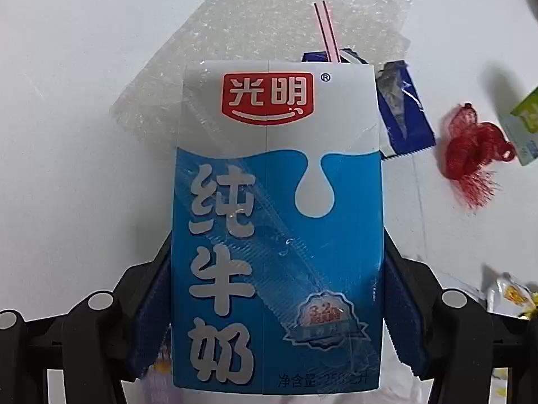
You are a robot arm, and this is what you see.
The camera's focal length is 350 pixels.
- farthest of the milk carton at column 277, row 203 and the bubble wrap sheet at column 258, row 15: bubble wrap sheet
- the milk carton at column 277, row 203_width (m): 0.06
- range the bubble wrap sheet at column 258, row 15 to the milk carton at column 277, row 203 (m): 0.23
